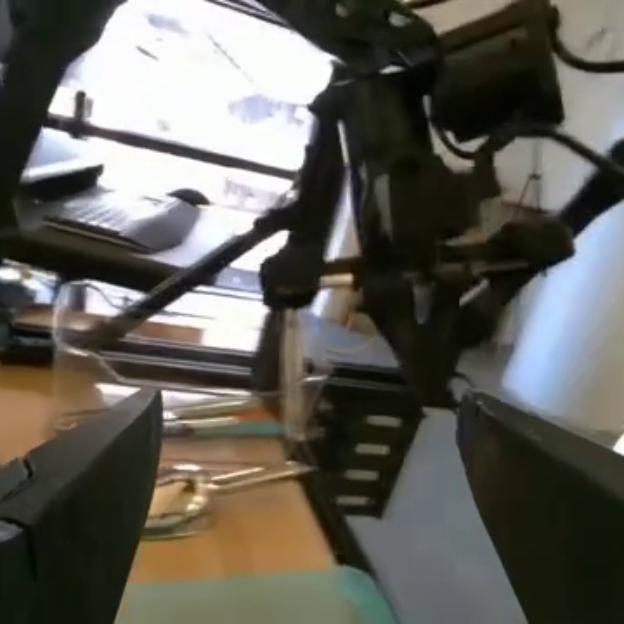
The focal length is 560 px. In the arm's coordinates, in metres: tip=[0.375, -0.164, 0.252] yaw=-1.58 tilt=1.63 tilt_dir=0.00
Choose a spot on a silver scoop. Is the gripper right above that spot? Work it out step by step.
Silver scoop: at (179, 513)
Where the gripper would land: below the image
Gap right in the image ≈ -0.010 m
Gap up in the image ≈ 0.285 m
Image right, in the arm's axes = (cos(yaw), sin(yaw)) = (cos(-1.58), sin(-1.58)) = (-0.009, -1.000)
Image up, in the arm's axes = (-sin(yaw), cos(yaw)) = (1.000, -0.009)
Move = gap right × image right + gap up × image up = -0.010 × (-0.009, -1.000) + 0.285 × (1.000, -0.009) = (0.285, 0.007) m
Goal = tip + move = (0.375, -0.164) + (0.285, 0.007) = (0.660, -0.157) m
Length of the move = √(0.285² + 0.007²) = 0.285 m
Lined up (within 0.02 m)? 0.285 ≥ 0.02, so no
